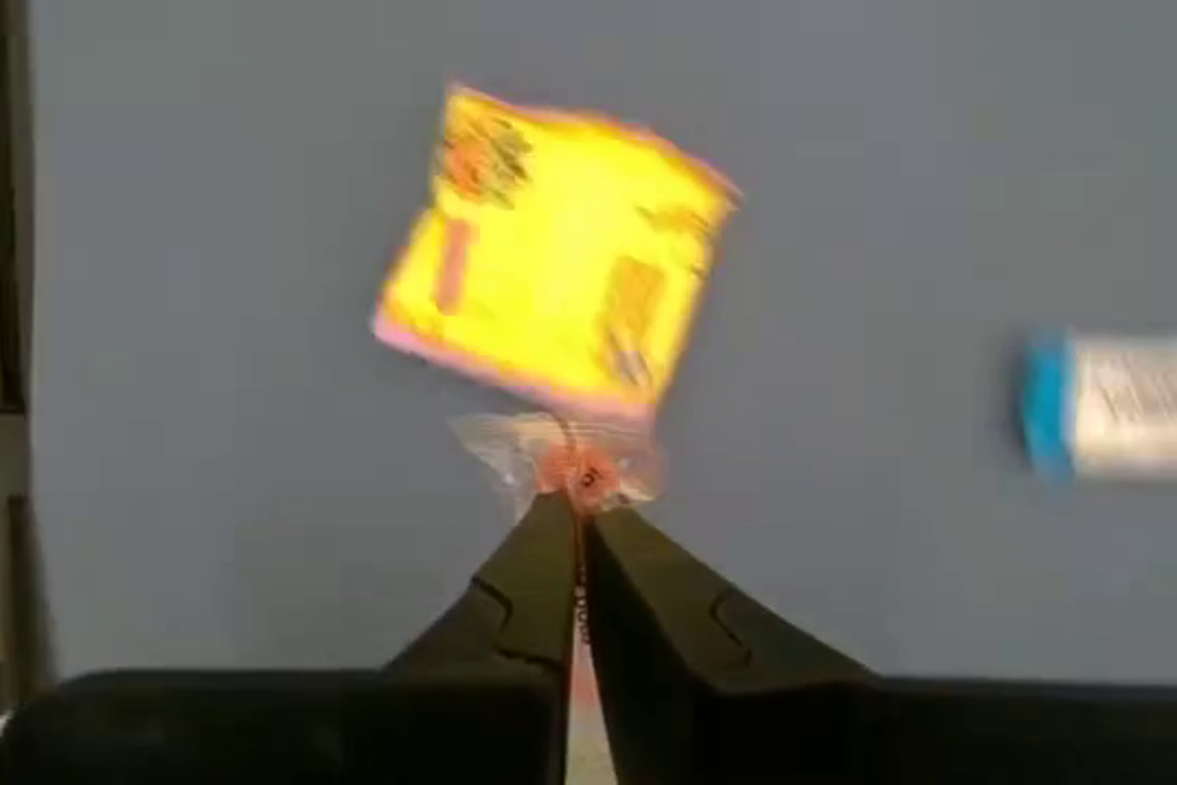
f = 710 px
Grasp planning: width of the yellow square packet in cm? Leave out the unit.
7

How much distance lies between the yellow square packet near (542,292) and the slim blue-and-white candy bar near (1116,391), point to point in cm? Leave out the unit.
16

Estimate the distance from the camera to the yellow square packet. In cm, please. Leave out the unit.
18

